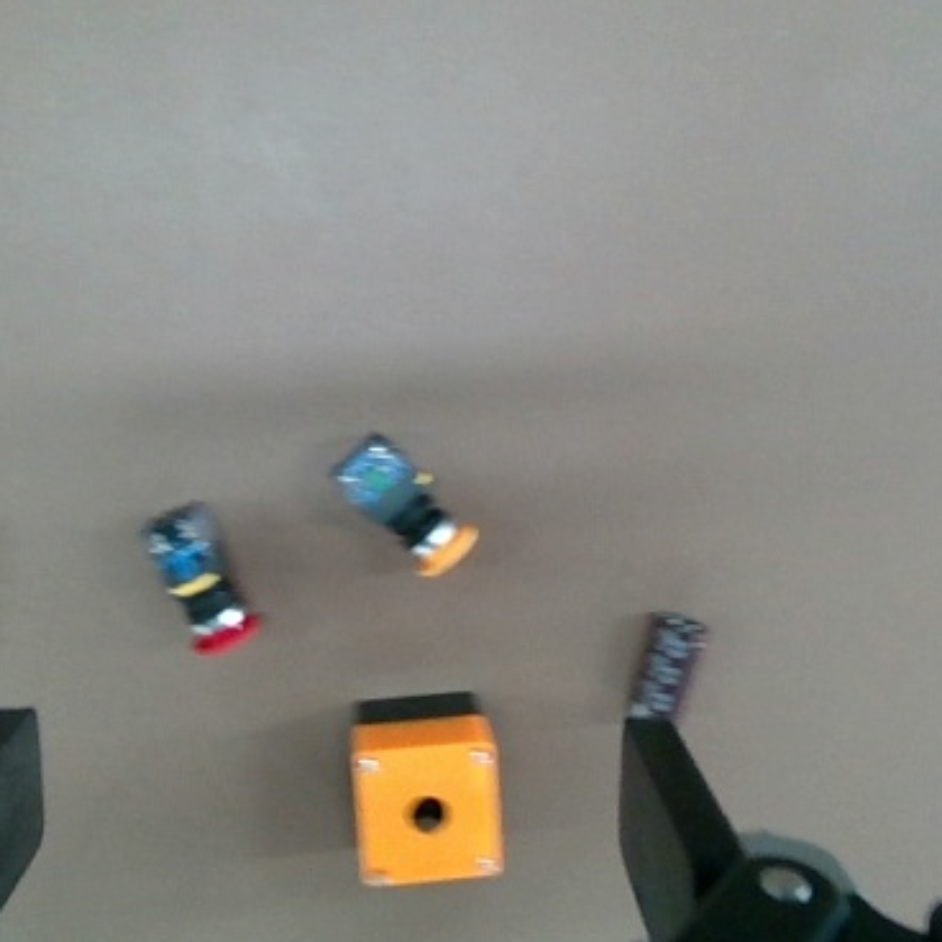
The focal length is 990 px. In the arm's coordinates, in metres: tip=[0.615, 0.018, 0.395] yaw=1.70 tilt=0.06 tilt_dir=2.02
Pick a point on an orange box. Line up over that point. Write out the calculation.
Orange box: at (426, 799)
Where the gripper would land: (342, 417)
Gap right in the picture ≈ 0.042 m
Gap up in the picture ≈ -0.207 m
Picture right, in the arm's axes = (cos(yaw), sin(yaw)) = (cos(1.70), sin(1.70)) = (-0.129, 0.992)
Picture up, in the arm's axes = (-sin(yaw), cos(yaw)) = (-0.992, -0.129)
Move = gap right × picture right + gap up × picture up = 0.042 × (-0.129, 0.992) + (-0.207) × (-0.992, -0.129) = (0.200, 0.068) m
Goal = tip + move = (0.615, 0.018) + (0.200, 0.068) = (0.815, 0.086) m
Distance to move = √(0.200² + 0.068²) = 0.211 m
Lined up before moving (within 0.02 m)? 0.211 ≥ 0.02, so no
